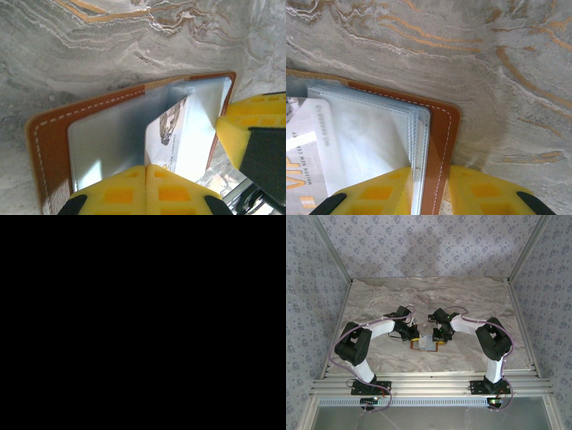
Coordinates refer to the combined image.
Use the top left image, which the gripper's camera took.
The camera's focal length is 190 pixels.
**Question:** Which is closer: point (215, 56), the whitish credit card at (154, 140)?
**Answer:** The whitish credit card at (154, 140) is closer.

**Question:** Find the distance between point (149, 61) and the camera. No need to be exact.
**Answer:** Maybe 0.10 metres.

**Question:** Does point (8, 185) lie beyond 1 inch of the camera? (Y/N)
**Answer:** Y

